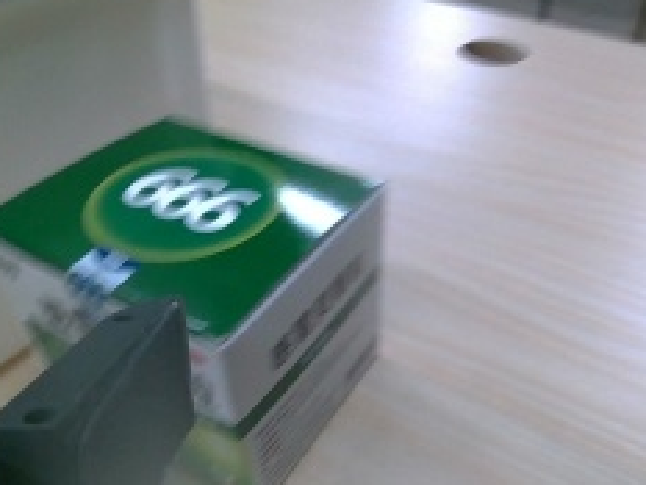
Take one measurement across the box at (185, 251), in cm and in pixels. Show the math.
Physical size ≈ 11.5 cm
Edges: (70, 165), (358, 381)
Size in pixels = √((358 − 70)² + (381 − 165)²) = 360 px
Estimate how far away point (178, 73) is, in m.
0.232
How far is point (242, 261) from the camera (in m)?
0.150
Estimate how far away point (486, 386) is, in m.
0.220
